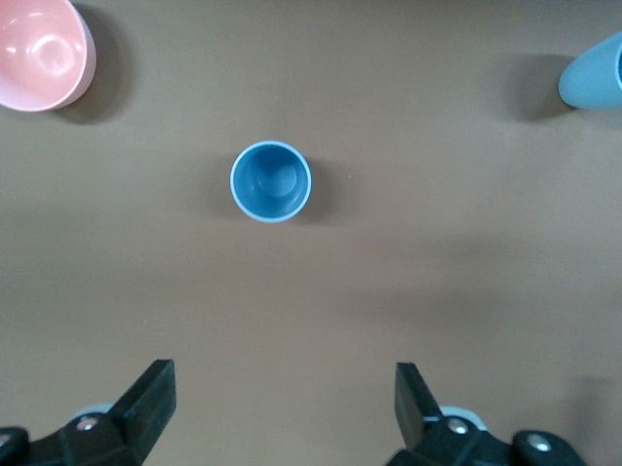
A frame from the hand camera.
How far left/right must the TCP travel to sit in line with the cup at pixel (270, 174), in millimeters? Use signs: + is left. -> +39
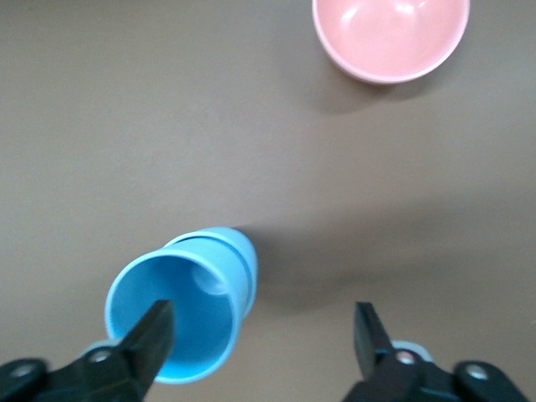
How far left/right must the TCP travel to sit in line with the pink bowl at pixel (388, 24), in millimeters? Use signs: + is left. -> -111
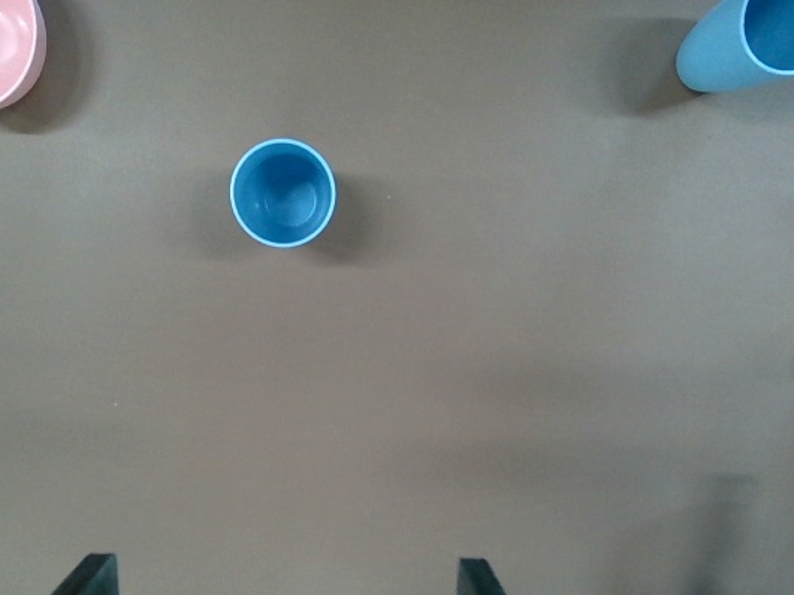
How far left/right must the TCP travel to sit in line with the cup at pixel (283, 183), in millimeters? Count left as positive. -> +29
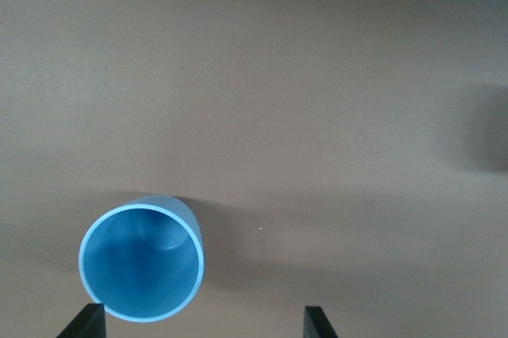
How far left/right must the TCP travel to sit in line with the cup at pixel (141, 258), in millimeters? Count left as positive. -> +65
